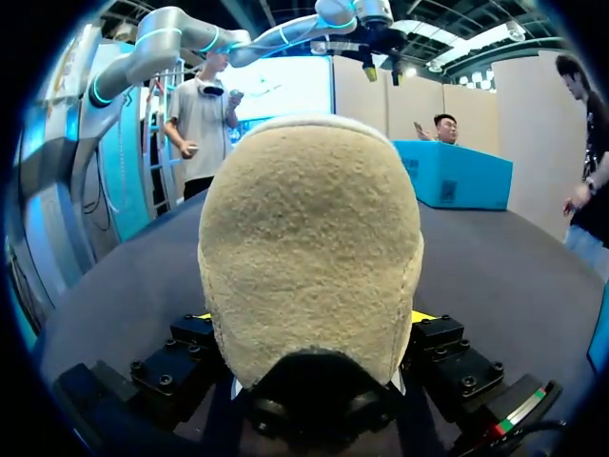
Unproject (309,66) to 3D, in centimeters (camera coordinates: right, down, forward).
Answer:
(-7.7, -157.3, 139.1)

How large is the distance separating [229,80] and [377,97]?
1520 millimetres

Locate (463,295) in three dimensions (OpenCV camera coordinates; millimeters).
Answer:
(134, 57, 143)

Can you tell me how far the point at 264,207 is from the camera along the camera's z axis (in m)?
0.05

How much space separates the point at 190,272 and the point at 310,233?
202 mm

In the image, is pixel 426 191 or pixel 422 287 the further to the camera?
pixel 426 191

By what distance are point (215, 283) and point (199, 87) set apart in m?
1.26

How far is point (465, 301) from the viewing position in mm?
136

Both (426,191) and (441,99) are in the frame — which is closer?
(426,191)

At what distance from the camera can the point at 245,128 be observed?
1800 mm

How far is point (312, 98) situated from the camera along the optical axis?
154.7 centimetres

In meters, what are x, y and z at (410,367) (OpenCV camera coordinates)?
(0.042, 0.060, 0.069)

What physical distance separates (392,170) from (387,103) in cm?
234.6

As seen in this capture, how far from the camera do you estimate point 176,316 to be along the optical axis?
0.13m

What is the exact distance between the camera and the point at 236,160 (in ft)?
0.17

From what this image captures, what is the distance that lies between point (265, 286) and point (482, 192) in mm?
530

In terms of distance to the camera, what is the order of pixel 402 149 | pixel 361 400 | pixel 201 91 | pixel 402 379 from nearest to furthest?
pixel 361 400, pixel 402 379, pixel 402 149, pixel 201 91

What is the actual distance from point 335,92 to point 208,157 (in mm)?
1398

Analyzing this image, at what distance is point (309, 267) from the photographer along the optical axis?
0.168 ft

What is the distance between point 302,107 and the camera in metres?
1.57

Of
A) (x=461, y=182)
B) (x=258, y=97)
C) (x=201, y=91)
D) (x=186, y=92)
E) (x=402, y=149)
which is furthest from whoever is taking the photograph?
(x=258, y=97)

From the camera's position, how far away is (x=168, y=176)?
3.695 ft

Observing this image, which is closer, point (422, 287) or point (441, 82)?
point (422, 287)
